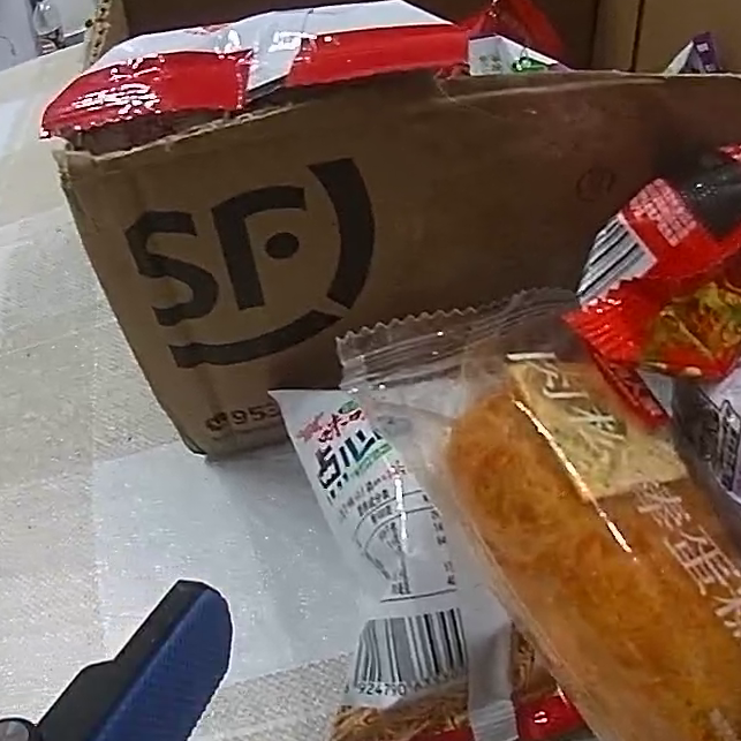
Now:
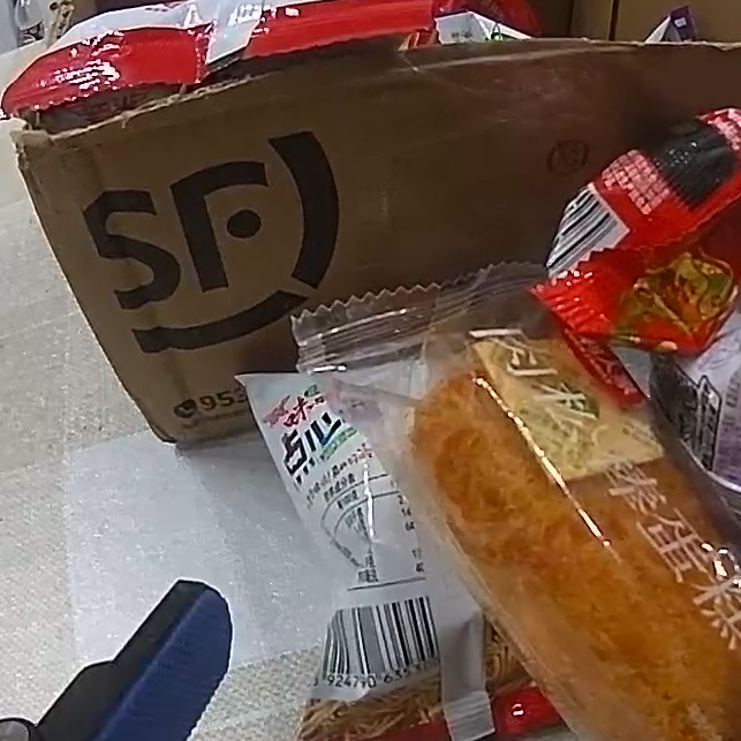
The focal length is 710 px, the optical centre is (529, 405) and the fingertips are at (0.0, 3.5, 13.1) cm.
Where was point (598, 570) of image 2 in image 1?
[625, 583]
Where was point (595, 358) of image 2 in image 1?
[623, 382]
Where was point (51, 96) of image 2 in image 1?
[92, 117]
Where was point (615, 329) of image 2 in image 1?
[643, 354]
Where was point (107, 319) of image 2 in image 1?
[144, 335]
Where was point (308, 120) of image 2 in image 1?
[347, 147]
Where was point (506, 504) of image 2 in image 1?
[539, 519]
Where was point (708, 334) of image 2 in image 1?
[730, 360]
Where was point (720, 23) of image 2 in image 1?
out of view
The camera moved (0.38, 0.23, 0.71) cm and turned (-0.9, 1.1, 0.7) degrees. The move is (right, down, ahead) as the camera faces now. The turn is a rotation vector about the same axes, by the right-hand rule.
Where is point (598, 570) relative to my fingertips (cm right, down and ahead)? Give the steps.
Match in image 1: (625, 583)
Lens distortion: too large to triangulate
Depth by eye: about 11.9 cm
Right of the camera = (x - centre x) * depth / focal length = (598 - 529) * 11.9 / 710 = 1.2 cm
Down from the camera = (y - centre y) * depth / focal length = (570 - 405) * 11.9 / 710 = 2.8 cm
From the fingertips = (right, down, depth) - fingertips = (1.2, 2.8, 11.9) - (0.0, 3.5, 13.1) = (1.2, -0.7, -1.2) cm
Between the fingers? yes
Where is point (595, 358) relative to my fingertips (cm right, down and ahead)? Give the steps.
Match in image 1: (623, 382)
Lens distortion: too large to triangulate
Depth by eye: about 14.0 cm
Right of the camera = (x - centre x) * depth / focal length = (595 - 529) * 14.0 / 710 = 1.3 cm
Down from the camera = (y - centre y) * depth / focal length = (358 - 405) * 14.0 / 710 = -0.9 cm
From the fingertips = (right, down, depth) - fingertips = (1.3, -0.9, 14.0) - (0.0, 3.5, 13.1) = (1.3, -4.4, 0.9) cm
Between the fingers? no
